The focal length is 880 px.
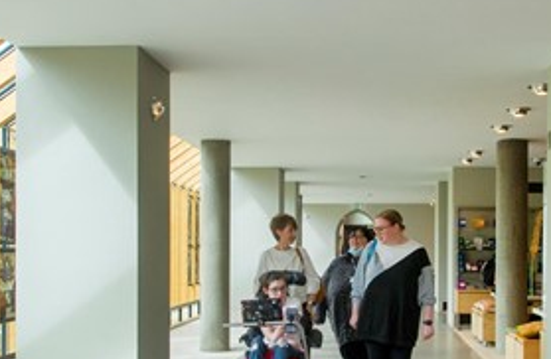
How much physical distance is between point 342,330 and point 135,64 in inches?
115

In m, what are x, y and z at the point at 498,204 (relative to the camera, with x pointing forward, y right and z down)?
(11.89, 3.03, 0.33)

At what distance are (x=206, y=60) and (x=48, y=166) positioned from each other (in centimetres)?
148

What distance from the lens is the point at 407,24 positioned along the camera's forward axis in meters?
5.89

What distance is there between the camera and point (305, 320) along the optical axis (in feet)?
21.5

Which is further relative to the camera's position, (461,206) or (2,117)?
(461,206)

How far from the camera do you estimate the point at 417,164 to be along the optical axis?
15.2 meters

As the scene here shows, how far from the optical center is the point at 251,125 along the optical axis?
10806mm

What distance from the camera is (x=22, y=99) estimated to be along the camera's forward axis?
668cm

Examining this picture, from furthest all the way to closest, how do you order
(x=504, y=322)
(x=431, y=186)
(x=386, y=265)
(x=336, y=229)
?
(x=336, y=229) > (x=431, y=186) > (x=504, y=322) > (x=386, y=265)

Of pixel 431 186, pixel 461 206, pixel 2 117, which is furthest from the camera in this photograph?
pixel 431 186

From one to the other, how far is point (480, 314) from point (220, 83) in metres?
6.82

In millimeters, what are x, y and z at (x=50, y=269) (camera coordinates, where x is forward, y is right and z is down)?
(6550, -1651, 665)

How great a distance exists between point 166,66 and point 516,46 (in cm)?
277

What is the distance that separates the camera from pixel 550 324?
6754mm

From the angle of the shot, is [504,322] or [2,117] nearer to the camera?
[2,117]

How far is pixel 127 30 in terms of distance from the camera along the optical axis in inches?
243

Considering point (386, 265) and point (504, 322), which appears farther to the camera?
point (504, 322)

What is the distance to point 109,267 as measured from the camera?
6487mm

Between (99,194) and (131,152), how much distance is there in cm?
38

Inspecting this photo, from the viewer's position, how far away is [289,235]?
691cm

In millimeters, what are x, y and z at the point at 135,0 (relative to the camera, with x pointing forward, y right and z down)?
(5471, -835, -1062)

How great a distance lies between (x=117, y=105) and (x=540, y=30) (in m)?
3.01
